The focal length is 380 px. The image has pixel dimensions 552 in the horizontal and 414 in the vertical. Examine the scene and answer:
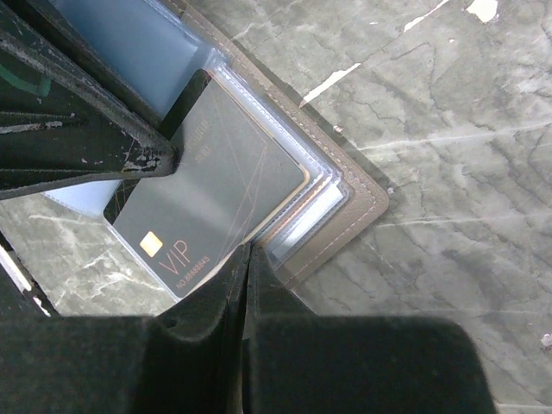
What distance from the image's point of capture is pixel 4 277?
229mm

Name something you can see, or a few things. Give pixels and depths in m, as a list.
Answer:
- dark grey credit card (211, 198): 0.147 m

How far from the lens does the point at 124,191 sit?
6.27 inches

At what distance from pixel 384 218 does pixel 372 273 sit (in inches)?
0.91

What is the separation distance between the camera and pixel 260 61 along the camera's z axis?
134 millimetres

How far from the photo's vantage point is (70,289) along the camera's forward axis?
211 millimetres

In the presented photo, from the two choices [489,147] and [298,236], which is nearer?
[489,147]

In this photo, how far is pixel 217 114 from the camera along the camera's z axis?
137mm

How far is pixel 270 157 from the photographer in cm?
13.5

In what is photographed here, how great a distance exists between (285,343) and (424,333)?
0.012 m

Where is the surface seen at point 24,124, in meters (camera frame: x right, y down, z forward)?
(-0.077, -0.025, 0.111)

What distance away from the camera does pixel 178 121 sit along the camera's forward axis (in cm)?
14.2

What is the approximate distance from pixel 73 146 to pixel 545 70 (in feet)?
0.485

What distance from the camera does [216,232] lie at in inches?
5.95

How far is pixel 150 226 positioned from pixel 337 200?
81mm

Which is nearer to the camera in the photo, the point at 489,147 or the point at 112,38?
the point at 489,147

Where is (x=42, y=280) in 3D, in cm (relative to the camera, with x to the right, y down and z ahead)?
(-13.9, 4.4, 21.8)

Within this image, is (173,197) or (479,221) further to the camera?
(173,197)
